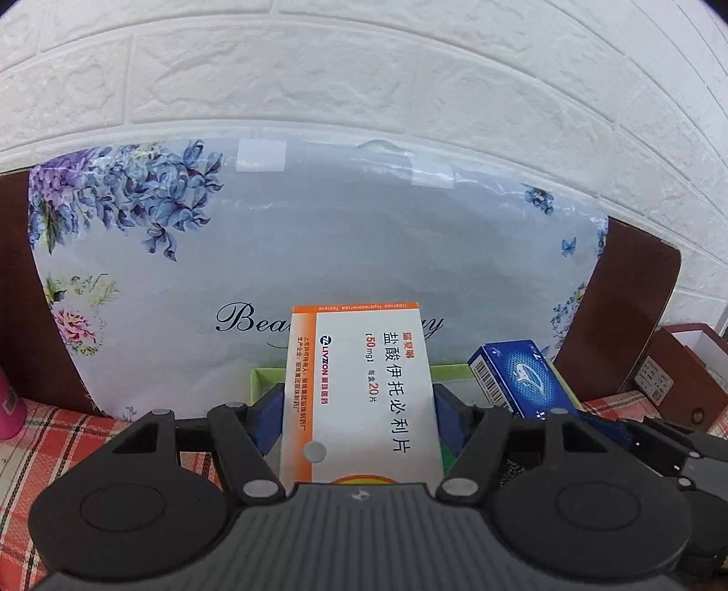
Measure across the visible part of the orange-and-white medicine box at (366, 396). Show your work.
True size ≈ 6.1 cm
Edges: (285, 396), (433, 397)
Size in the image = √((433 − 285)² + (397 − 396)²) = 148 px
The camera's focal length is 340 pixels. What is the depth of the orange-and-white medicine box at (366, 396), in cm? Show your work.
Depth = focal length × true size ÷ size in the image = 340 × 6.1 ÷ 148 = 14.0 cm
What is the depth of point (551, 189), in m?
0.231
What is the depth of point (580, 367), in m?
0.343
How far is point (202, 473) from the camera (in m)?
0.240
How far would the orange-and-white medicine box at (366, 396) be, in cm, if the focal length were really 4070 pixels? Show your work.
Depth = focal length × true size ÷ size in the image = 4070 × 6.1 ÷ 148 = 167.8 cm
